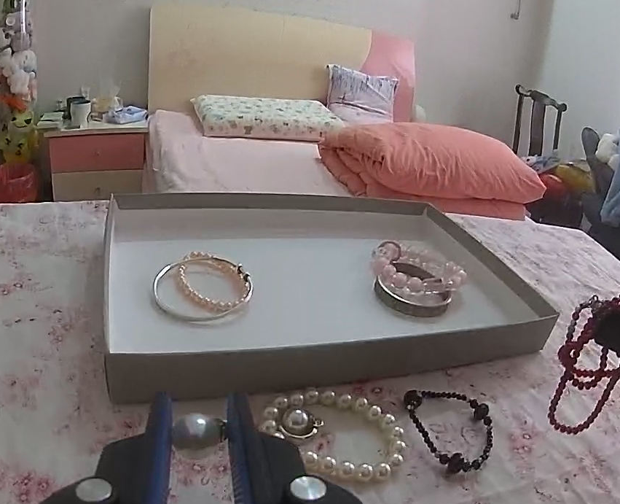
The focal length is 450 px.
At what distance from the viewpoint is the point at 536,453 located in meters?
0.232

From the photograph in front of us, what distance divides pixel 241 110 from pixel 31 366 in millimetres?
1845

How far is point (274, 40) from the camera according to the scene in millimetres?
2140

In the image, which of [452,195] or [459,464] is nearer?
[459,464]

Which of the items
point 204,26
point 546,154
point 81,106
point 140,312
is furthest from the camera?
point 546,154

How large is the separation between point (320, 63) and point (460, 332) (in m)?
2.268

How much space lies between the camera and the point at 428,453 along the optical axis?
0.220 meters

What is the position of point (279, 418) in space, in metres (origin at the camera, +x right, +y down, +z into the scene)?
(-0.013, 0.084, 0.218)

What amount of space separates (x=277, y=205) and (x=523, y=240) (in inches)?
13.94

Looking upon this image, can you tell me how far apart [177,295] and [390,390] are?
15.6 centimetres

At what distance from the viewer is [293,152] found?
1.784 m

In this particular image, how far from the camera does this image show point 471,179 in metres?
1.380

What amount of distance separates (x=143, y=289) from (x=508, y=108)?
3.321 m

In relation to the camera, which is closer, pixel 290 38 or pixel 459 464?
pixel 459 464

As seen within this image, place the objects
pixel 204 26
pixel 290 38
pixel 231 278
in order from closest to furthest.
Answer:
1. pixel 231 278
2. pixel 204 26
3. pixel 290 38

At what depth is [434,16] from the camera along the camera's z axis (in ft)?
8.082

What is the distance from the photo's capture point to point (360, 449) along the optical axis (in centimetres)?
21.5

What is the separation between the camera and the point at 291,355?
0.225m

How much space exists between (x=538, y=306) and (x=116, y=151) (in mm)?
1875

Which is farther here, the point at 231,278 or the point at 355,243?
the point at 355,243

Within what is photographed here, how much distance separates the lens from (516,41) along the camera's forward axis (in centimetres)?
275.5

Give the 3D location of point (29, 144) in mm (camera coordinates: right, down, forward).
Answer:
(-1265, -537, 1743)

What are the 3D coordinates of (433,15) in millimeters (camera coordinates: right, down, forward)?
(843, -1456, 2455)
